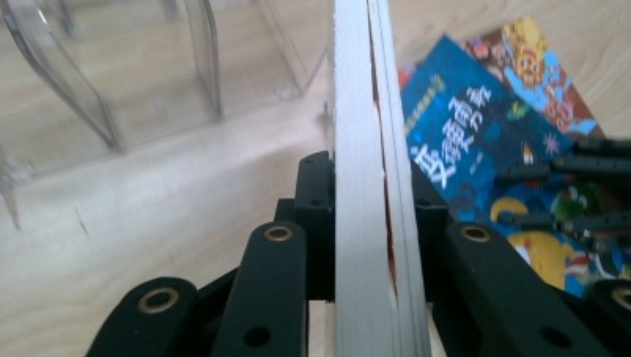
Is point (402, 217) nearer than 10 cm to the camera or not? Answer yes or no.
Yes.
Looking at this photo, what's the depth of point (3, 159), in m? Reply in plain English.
From the lens, point (3, 159) is about 0.240 m away.
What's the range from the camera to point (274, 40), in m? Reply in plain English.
From the lens, point (274, 40) is about 0.311 m away.
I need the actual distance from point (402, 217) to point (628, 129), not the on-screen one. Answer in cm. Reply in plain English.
Point (402, 217) and point (628, 129) are 47.6 cm apart.
